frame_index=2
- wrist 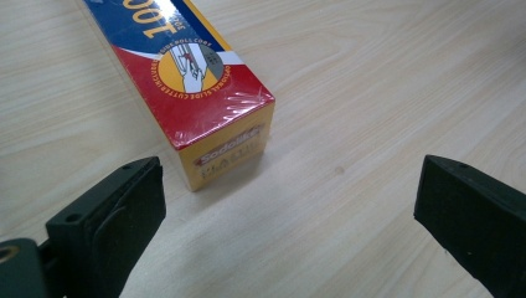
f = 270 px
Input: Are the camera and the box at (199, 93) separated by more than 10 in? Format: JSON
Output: {"estimate": false}
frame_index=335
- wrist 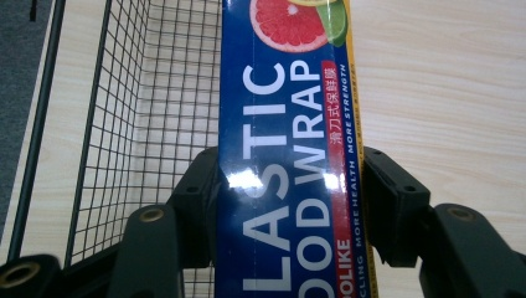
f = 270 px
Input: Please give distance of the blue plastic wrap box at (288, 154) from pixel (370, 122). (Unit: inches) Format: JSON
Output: {"estimate_in": 8}
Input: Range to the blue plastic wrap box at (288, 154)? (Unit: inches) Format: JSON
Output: {"estimate_in": 3}
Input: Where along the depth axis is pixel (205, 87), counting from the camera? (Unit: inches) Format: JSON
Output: {"estimate_in": 10}
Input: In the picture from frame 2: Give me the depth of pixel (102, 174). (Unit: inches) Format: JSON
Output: {"estimate_in": 6}
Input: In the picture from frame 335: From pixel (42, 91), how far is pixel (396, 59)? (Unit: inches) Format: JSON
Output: {"estimate_in": 12}
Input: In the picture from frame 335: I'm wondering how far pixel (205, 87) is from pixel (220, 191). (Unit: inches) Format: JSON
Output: {"estimate_in": 7}
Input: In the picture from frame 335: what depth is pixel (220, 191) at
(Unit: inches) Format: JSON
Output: {"estimate_in": 3}
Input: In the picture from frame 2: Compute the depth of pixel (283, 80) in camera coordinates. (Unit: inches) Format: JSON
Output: {"estimate_in": 8}
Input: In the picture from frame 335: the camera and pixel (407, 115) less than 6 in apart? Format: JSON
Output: {"estimate": false}
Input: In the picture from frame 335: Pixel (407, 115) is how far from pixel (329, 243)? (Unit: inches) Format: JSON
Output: {"estimate_in": 10}
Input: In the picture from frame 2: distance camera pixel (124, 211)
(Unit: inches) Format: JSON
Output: {"estimate_in": 3}
